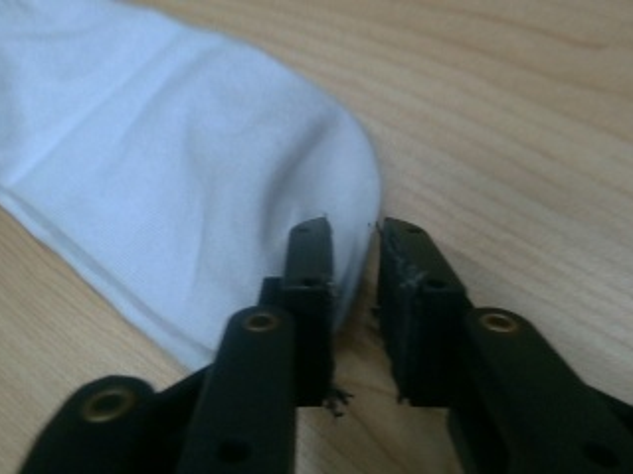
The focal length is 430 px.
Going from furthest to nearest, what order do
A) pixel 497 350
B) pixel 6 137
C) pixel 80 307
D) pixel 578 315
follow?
pixel 6 137, pixel 80 307, pixel 578 315, pixel 497 350

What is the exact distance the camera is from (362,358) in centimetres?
11.4

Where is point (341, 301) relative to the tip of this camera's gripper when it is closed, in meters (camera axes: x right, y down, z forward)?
(-0.002, 0.008, -0.013)

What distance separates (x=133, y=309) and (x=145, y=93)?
7.5 cm

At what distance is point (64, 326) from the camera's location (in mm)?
127

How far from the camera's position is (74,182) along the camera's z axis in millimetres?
142

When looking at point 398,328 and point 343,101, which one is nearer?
point 398,328

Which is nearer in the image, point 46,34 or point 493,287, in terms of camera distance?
point 493,287

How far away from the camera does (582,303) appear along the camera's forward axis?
0.11 m

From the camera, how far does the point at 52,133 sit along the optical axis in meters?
0.15

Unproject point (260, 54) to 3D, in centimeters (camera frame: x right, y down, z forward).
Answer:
(-1.9, -6.3, 14.7)

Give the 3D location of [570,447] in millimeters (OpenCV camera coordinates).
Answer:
(28, 23, 47)

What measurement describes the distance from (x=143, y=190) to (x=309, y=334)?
3.20 inches

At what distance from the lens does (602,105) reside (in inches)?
5.02

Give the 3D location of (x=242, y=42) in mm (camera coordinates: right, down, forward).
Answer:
(-26, -69, 152)

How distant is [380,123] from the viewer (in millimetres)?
136

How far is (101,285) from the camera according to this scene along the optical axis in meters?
0.13

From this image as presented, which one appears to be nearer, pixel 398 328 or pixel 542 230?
pixel 398 328

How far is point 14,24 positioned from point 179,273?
142 mm

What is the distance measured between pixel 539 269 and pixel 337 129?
0.07 meters

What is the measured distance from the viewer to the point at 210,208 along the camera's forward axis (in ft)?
0.37

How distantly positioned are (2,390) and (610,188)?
0.597 feet

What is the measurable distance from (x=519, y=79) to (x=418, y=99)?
3.2 centimetres

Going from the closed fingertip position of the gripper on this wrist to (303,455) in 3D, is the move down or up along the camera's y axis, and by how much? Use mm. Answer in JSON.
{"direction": "down", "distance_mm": 48}

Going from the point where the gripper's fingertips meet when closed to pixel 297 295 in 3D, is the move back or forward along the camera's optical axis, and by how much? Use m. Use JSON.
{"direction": "back", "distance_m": 0.038}

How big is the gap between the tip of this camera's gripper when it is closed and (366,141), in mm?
38

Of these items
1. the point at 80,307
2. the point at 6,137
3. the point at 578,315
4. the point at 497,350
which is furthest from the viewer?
the point at 6,137
